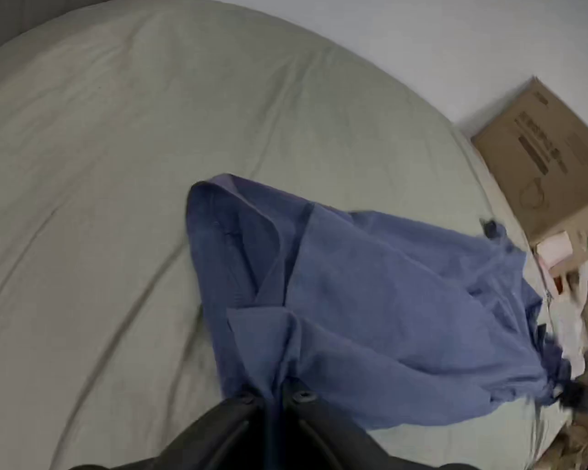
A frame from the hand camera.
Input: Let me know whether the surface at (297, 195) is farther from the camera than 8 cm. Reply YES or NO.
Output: YES
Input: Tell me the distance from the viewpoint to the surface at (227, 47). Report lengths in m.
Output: 0.315 m
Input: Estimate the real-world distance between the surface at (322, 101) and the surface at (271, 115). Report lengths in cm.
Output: 11.3 cm
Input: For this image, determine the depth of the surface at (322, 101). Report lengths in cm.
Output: 31.7 cm
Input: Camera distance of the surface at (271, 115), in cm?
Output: 24.1 cm
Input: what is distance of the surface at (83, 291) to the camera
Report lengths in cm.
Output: 9.4 cm
